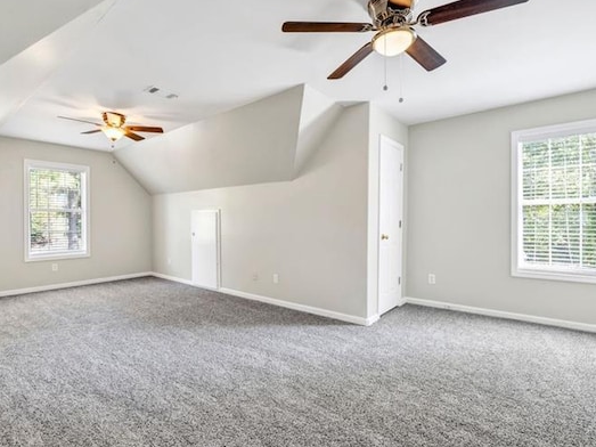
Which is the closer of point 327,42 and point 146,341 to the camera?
point 327,42

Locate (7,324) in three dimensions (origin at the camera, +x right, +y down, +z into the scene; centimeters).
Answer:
(-338, 117, 344)

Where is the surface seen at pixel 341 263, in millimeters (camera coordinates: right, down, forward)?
(521, 495, 3737)

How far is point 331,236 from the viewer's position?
12.6ft

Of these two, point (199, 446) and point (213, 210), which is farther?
point (213, 210)

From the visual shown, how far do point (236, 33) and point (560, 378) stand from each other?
355 centimetres

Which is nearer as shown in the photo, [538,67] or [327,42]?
[327,42]

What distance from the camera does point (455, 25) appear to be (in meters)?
2.19

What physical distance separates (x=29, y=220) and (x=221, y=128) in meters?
3.82

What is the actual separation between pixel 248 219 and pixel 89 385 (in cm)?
298

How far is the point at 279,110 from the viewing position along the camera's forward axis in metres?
3.53

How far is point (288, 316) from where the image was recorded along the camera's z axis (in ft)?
12.6

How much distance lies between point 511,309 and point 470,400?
7.19 ft

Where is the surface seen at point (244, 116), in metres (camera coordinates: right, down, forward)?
(-0.68, -1.33, 3.84)

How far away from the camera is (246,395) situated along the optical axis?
211 cm

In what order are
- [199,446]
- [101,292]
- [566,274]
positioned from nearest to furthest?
[199,446] < [566,274] < [101,292]

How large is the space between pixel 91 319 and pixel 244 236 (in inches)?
89.1

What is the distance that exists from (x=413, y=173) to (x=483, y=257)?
1.43m

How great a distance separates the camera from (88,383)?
222 cm

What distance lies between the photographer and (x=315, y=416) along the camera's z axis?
6.17ft

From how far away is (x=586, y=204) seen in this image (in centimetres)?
338

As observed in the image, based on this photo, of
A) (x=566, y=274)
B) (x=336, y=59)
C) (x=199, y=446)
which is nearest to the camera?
(x=199, y=446)

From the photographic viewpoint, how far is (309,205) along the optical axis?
13.2 feet
